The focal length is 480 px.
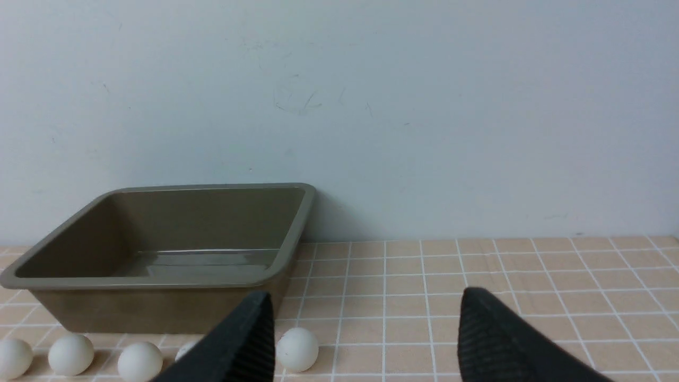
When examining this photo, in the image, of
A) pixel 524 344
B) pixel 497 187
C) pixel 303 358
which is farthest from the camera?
pixel 497 187

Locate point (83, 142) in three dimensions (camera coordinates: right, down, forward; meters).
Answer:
(-0.366, -0.078, 0.664)

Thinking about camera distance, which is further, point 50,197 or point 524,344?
point 50,197

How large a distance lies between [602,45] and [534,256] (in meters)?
0.26

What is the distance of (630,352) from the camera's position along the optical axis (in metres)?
0.45

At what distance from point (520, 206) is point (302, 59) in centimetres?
33.5

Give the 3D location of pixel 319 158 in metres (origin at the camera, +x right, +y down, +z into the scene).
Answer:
(-0.040, -0.054, 0.633)

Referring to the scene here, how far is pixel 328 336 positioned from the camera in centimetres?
50.4

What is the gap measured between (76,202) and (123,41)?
0.867 feet

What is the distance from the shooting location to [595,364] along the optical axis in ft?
1.45

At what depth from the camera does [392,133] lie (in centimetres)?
60.4

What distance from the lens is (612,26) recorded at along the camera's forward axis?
0.52 metres

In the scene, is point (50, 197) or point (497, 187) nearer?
point (497, 187)

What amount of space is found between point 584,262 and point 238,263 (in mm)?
437

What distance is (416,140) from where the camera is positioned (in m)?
0.60

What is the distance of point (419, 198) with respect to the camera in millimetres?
641

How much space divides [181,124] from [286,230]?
0.20 meters

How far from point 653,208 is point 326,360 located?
1.488ft

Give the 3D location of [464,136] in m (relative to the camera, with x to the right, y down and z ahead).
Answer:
(0.142, -0.078, 0.595)

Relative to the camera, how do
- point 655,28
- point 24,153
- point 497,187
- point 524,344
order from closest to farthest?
point 524,344 < point 655,28 < point 497,187 < point 24,153

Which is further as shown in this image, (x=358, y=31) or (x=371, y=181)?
(x=371, y=181)

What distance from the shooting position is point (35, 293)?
49.6 centimetres

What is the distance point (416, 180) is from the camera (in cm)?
63.0
